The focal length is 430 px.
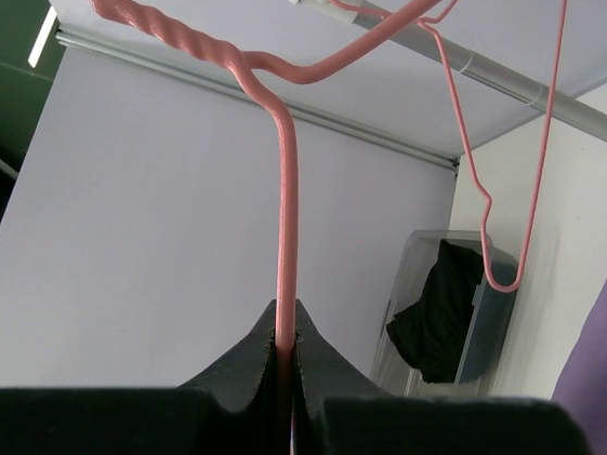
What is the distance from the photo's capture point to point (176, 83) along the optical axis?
959 millimetres

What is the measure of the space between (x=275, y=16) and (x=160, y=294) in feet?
1.905

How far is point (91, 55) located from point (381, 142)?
2.245 feet

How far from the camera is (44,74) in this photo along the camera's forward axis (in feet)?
6.973

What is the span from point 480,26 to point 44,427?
2.462 feet

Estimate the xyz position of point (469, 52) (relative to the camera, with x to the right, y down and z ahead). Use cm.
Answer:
(15.2, -16.1, 39.6)

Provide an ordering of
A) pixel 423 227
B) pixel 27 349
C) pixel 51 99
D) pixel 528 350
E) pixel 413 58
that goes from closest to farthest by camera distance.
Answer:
pixel 528 350 → pixel 413 58 → pixel 27 349 → pixel 51 99 → pixel 423 227

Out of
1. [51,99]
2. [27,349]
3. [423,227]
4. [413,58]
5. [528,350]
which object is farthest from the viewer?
[423,227]

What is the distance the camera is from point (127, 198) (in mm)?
897

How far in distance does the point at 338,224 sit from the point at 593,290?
535 millimetres

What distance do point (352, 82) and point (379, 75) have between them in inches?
2.50

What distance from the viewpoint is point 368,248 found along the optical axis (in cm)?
101.2

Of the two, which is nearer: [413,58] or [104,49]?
[413,58]

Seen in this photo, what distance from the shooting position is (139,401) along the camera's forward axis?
32mm

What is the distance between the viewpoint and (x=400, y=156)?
42.01 inches

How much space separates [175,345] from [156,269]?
16.5 centimetres

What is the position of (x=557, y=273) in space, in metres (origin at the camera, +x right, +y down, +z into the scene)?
(0.390, 0.071, 0.649)

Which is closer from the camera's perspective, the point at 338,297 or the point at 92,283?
the point at 92,283

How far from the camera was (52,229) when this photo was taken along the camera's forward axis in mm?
852

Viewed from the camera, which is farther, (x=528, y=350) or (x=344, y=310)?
(x=344, y=310)

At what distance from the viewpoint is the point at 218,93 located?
97.9cm

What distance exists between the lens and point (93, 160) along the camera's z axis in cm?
89.2

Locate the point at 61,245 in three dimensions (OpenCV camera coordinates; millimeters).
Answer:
(-496, 38, 852)
